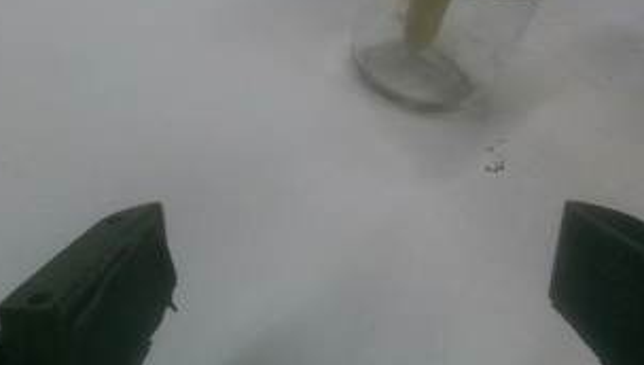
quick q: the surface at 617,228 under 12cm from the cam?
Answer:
yes
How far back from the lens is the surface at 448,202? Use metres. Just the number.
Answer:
0.206
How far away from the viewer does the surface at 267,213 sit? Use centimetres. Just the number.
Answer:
18.5
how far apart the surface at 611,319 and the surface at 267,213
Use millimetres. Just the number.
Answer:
129
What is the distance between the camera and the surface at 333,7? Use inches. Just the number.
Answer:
12.4
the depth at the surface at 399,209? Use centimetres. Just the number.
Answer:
19.8
